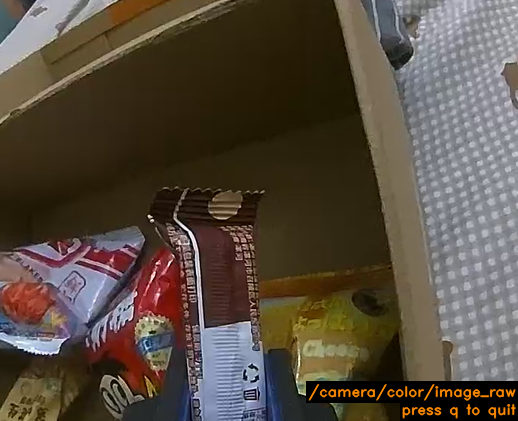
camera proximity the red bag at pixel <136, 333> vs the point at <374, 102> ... the point at <374, 102>
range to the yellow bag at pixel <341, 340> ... 15.9 cm
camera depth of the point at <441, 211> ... 22.5 cm
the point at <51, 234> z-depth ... 31.1 cm
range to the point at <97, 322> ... 21.0 cm
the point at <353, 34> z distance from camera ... 12.8 cm
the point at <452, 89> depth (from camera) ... 26.0 cm
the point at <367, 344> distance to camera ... 15.7 cm
